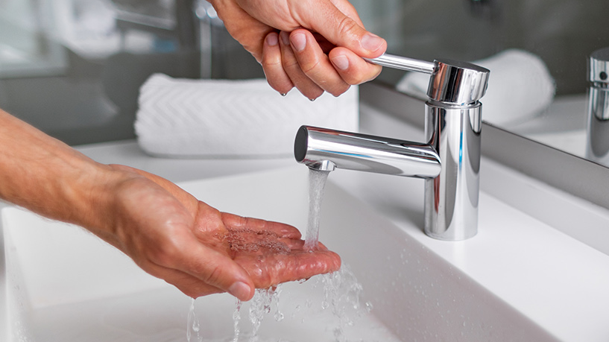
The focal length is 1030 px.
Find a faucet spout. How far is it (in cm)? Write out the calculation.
Location: (420, 157)
Edges: (293, 150), (481, 144)
Apparent span = sqrt((481 - 293)^2 + (150 - 144)^2) = 188 px
Physical span ≈ 14.2 cm
Depth = focal length * physical span / apparent span = 1030 * 14.2 / 188 = 77.8 cm
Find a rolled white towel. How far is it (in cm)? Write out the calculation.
Location: (230, 117)
Edges: (136, 117), (355, 115)
Apparent span = sqrt((355 - 136)^2 + (117 - 115)^2) = 219 px
Physical span ≈ 21.3 cm
Depth = focal length * physical span / apparent span = 1030 * 21.3 / 219 = 100.2 cm
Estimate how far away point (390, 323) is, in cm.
86.0
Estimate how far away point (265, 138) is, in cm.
100.3
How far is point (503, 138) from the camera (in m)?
0.928
